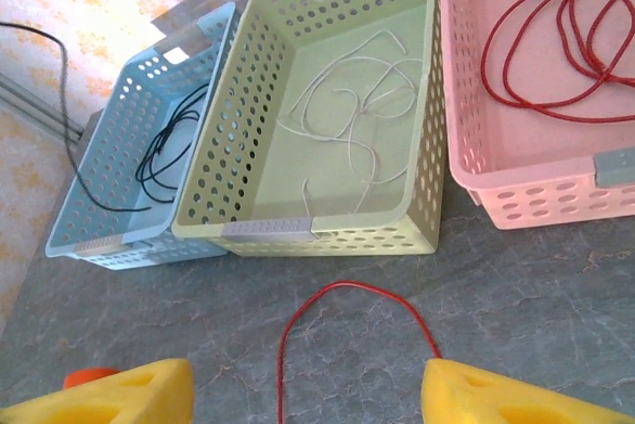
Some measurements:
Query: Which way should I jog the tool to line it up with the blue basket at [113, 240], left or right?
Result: left
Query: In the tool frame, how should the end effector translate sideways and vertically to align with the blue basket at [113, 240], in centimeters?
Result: left 17.8 / down 11.4
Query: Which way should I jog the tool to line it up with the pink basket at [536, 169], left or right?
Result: right
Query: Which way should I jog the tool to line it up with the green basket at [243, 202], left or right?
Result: left
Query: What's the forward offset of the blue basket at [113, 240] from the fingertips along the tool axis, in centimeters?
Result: 27.2
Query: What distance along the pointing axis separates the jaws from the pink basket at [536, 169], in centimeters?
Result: 12.7
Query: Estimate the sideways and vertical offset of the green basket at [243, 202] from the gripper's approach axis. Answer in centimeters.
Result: left 6.3 / down 9.5
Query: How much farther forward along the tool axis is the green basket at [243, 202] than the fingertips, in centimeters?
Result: 31.4
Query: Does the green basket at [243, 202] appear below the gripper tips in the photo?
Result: no
